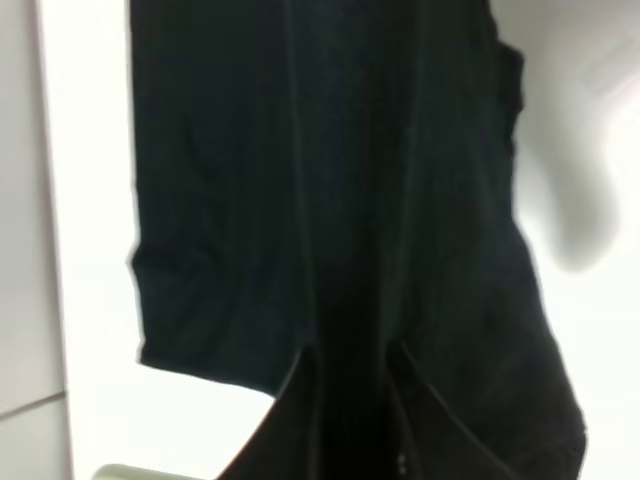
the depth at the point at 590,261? ~325 mm
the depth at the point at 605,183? ~319 mm
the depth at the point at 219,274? ~411 mm
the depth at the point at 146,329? ~436 mm
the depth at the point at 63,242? ~483 mm
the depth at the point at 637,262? ~316 mm
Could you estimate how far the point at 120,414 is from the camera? ~471 mm
